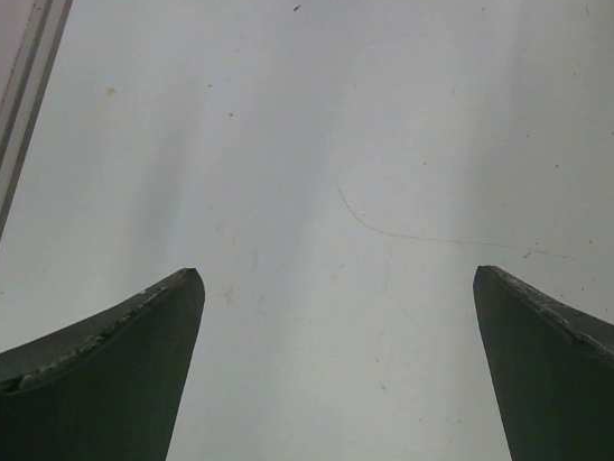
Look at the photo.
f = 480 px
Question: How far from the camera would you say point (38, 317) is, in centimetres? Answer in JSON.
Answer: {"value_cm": 35.0}

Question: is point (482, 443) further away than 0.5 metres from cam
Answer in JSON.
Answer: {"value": false}

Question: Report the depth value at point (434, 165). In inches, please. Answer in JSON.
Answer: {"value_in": 13.1}

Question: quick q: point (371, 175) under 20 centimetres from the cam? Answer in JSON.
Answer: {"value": false}

